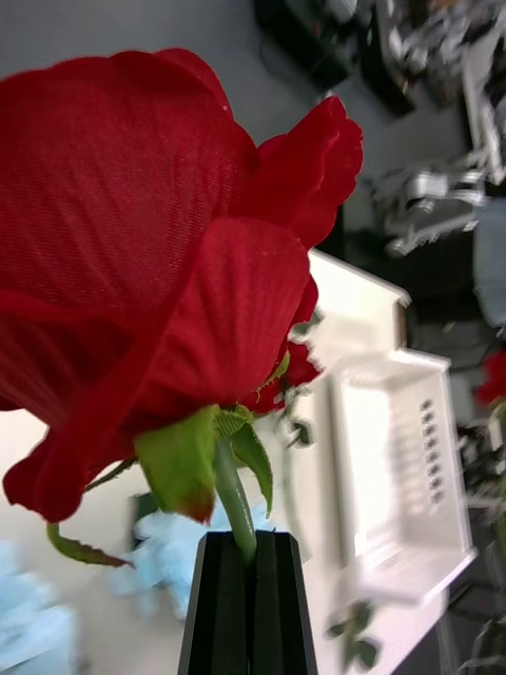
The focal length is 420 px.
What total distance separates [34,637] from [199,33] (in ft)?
7.230

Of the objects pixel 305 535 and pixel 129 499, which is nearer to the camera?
pixel 129 499

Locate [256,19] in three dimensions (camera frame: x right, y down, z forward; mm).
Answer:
(32, -1708, 2190)

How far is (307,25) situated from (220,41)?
595 millimetres

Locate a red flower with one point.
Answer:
[137, 265]

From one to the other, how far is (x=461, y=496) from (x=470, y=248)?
31.80 inches

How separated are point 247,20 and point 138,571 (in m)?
2.563

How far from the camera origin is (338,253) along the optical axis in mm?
2081

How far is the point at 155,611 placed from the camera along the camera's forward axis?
405mm

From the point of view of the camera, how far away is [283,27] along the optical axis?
219.7 cm

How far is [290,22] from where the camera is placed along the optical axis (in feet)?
7.131

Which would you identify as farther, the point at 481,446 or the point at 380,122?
the point at 380,122

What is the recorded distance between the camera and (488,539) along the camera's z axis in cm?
331.7

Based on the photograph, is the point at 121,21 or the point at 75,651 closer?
the point at 75,651

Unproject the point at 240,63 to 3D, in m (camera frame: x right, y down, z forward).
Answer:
(-0.048, -1.350, 2.015)

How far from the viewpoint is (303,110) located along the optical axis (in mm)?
2398

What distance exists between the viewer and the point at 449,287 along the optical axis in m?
1.318

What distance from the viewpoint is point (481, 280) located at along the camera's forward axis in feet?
4.095
